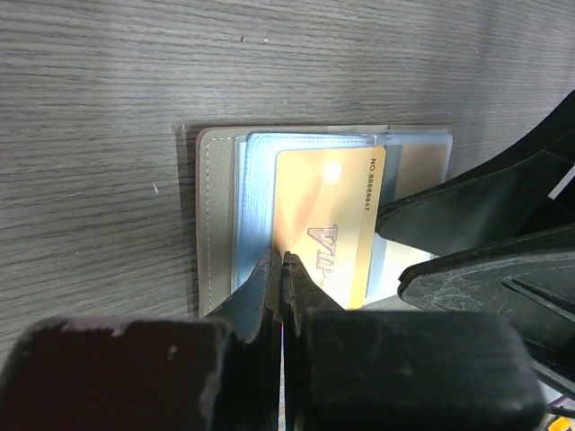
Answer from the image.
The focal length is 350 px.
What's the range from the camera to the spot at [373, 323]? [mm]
34
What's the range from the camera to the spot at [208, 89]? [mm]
123
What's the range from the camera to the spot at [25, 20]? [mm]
91
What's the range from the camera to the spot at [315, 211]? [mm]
153
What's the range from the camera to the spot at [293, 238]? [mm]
152
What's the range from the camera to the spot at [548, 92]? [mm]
262
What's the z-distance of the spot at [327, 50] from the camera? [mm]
145
